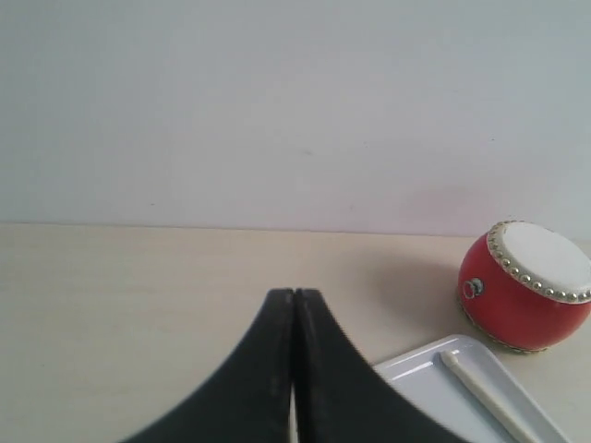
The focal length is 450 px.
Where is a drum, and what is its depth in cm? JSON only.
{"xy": [526, 287], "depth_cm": 50.8}
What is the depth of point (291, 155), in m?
0.581
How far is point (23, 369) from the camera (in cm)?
42.1
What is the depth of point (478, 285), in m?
0.548
